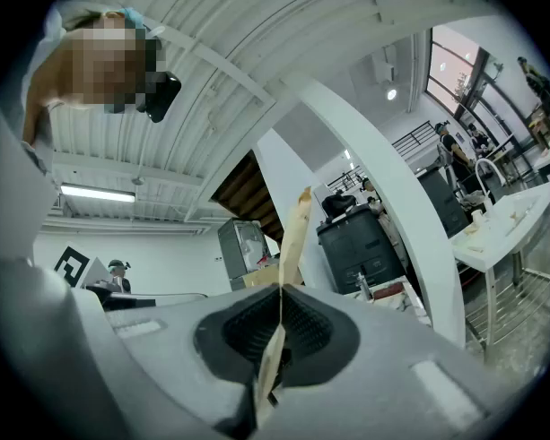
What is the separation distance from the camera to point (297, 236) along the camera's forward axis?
4.82 inches

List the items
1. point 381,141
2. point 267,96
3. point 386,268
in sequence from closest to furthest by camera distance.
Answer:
1. point 381,141
2. point 386,268
3. point 267,96

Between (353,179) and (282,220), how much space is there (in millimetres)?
6023

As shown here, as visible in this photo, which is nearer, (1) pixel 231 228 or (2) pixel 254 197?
(1) pixel 231 228

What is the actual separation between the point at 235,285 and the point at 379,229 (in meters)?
1.936

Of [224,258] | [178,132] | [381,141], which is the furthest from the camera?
[224,258]

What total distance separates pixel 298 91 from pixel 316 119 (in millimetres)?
4810

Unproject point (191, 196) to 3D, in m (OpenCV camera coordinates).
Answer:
(-1.700, -0.469, 2.509)

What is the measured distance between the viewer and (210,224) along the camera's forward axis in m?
3.198

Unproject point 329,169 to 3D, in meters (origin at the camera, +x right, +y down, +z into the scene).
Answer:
(2.917, -2.683, 6.694)

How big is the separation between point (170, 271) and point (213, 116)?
309.1 centimetres

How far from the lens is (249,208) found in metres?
2.741

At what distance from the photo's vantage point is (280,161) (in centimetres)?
202.0

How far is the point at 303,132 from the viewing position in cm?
508.3

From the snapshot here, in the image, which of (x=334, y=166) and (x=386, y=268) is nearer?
(x=386, y=268)

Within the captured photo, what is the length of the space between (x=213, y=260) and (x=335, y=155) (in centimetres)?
732.0

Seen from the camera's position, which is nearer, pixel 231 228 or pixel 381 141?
pixel 381 141

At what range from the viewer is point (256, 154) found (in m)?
1.656

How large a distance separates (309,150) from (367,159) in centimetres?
620.3

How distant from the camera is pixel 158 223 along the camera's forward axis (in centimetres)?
246.4

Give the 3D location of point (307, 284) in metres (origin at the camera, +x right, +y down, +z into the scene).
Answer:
(0.290, 0.586, 1.147)

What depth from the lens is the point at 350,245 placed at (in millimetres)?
1019

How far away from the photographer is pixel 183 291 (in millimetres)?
2491
